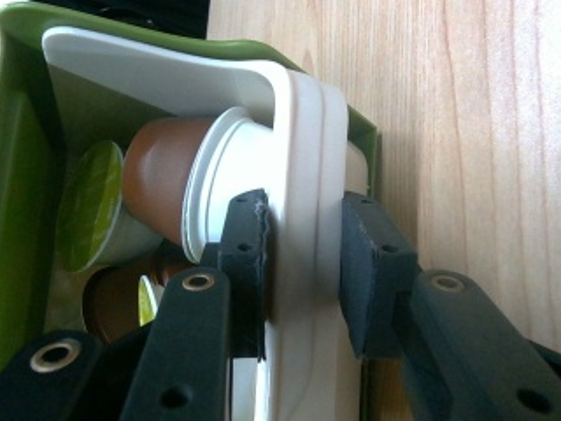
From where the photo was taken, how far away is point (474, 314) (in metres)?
0.06

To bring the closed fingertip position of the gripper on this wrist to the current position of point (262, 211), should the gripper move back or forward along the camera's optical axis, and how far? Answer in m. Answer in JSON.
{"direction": "back", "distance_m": 0.025}

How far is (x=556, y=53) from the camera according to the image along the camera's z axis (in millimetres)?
100

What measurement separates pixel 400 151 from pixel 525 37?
2.02 inches

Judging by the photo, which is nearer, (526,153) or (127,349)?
(127,349)

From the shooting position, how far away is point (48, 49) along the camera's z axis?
0.10m

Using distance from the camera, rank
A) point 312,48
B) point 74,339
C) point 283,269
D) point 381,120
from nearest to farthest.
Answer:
point 74,339, point 283,269, point 381,120, point 312,48

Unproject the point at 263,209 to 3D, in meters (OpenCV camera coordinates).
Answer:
(-0.004, 0.000, 0.090)

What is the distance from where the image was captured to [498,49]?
11.4 centimetres

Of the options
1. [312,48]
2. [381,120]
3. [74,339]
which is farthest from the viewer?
[312,48]

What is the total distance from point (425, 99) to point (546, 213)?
2.32 inches

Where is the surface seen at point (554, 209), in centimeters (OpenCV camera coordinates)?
(6.8, 0.0, 9.6)

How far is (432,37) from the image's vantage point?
0.452 ft

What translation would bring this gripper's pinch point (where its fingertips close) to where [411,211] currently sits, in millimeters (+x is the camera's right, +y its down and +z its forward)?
(42, -7, 24)

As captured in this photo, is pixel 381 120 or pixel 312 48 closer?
pixel 381 120

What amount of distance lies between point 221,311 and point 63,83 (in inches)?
3.60

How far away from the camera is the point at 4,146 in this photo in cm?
10.4

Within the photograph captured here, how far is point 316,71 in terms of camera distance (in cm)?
21.1

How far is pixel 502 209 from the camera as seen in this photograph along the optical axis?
108 millimetres

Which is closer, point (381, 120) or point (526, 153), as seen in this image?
point (526, 153)

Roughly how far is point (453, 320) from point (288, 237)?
0.132 ft

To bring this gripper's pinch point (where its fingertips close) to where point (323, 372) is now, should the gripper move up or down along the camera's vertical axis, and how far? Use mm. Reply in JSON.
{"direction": "down", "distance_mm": 32}

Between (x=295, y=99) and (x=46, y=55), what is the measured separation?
0.229 ft

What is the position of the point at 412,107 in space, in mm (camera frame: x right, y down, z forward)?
(49, -38, 143)

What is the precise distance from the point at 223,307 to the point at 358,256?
33 mm

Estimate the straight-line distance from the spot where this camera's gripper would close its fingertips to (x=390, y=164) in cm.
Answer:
5.8

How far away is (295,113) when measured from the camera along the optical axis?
3.69 inches
